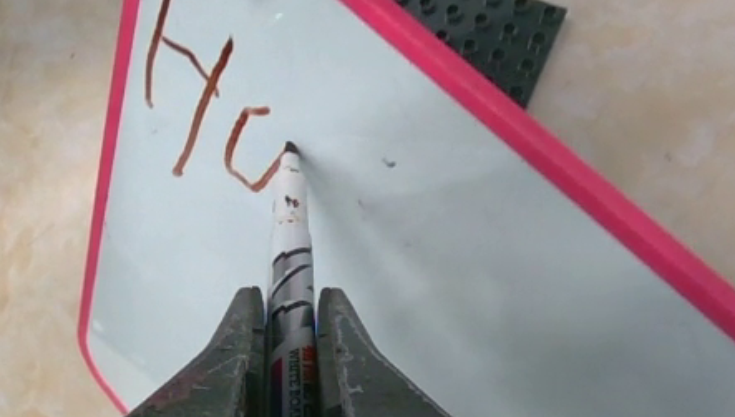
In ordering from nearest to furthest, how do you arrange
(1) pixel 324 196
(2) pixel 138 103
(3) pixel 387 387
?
(3) pixel 387 387 < (1) pixel 324 196 < (2) pixel 138 103

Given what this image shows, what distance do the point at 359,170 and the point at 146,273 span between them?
13.2cm

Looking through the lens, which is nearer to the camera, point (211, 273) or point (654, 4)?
point (211, 273)

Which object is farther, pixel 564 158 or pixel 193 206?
pixel 193 206

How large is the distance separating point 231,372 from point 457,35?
1.076 feet

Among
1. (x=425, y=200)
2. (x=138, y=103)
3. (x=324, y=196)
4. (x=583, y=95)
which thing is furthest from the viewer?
(x=583, y=95)

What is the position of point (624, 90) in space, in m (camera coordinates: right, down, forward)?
(0.135, -0.062, 0.386)

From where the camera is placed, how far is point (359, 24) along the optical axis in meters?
0.157

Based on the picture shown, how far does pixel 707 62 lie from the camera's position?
38.5 cm

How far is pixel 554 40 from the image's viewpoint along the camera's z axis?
0.387m

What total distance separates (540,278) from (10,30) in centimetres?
41.3

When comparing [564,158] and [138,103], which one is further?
[138,103]

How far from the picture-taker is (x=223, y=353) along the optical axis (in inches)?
4.00

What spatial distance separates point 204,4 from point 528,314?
0.369ft

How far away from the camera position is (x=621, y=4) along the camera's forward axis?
0.397m

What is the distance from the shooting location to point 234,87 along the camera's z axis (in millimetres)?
194

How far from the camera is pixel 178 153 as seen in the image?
225 millimetres

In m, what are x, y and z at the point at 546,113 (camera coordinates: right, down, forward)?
(0.095, -0.050, 0.389)

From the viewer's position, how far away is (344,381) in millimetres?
93

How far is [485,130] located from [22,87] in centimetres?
37.8

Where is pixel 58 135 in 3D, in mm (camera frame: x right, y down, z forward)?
(-187, -44, 423)

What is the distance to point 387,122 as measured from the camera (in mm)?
164

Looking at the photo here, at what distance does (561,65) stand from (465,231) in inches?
10.17
